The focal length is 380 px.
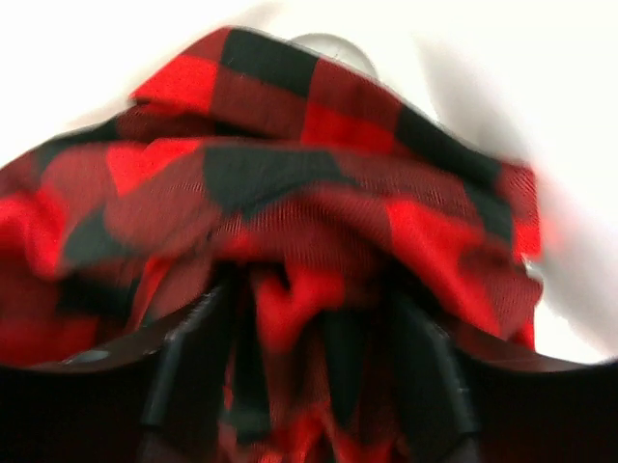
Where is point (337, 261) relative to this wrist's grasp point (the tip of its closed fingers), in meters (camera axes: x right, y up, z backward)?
(0.009, 0.012, 0.044)

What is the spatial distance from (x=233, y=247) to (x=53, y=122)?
16.4 centimetres

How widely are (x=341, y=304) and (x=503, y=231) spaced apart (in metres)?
0.057

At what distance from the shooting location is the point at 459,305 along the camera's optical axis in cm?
10.1

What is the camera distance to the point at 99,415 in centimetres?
5.6

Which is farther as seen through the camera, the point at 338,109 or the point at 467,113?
the point at 467,113

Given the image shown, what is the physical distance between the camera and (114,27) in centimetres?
16.1

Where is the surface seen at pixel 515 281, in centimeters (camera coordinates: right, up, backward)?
(6.4, -1.4, -11.9)

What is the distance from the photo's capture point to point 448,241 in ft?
0.341

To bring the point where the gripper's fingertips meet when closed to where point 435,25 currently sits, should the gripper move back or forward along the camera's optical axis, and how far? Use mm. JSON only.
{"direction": "forward", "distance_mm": 20}

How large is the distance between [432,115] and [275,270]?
5.84 inches

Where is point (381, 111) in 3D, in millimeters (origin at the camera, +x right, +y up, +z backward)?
(25, 45, -137)

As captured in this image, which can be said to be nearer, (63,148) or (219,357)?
(219,357)

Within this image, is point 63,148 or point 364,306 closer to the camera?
point 364,306

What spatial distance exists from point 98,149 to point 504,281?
155mm

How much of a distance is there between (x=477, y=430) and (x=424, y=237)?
0.156 feet

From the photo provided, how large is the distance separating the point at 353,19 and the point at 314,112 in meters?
0.105

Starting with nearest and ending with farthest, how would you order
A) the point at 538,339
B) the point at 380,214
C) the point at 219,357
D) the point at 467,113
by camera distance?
the point at 380,214 → the point at 219,357 → the point at 467,113 → the point at 538,339

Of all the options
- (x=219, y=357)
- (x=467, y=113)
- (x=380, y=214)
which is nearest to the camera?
(x=380, y=214)

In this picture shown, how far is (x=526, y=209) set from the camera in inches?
5.23

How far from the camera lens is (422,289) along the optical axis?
110mm

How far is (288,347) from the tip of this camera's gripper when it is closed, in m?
0.040

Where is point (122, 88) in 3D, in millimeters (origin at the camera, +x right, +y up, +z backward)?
(-103, 80, -202)

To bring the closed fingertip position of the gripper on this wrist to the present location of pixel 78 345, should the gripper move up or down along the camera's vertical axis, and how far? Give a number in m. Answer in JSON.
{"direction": "down", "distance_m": 0.027}

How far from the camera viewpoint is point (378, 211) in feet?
0.323

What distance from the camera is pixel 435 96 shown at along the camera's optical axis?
20.4 centimetres

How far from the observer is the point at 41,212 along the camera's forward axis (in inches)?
5.89
